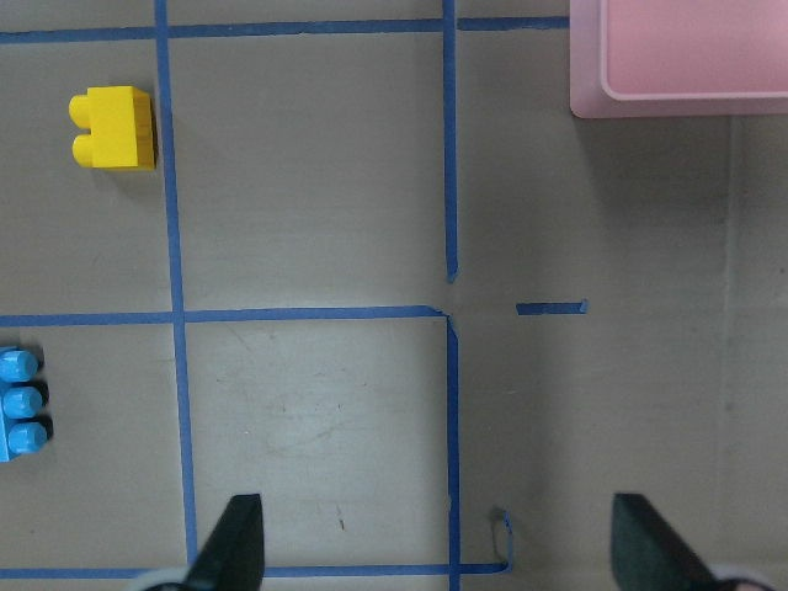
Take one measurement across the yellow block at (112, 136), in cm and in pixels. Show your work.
True span ~ 6.5 cm
Edge pixels: (110, 87), (114, 169)
Span in pixels = sqrt((114 - 110)**2 + (169 - 87)**2) = 82 px
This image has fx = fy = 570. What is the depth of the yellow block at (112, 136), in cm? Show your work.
Distance from the camera = focal length * true span / span in pixels = 570 * 6.5 / 82 = 45.2 cm
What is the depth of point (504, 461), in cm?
51.3
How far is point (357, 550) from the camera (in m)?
0.52
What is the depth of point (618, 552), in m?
0.14
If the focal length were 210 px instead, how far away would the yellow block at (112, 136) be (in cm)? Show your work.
Distance from the camera = focal length * true span / span in pixels = 210 * 6.5 / 82 = 16.6 cm
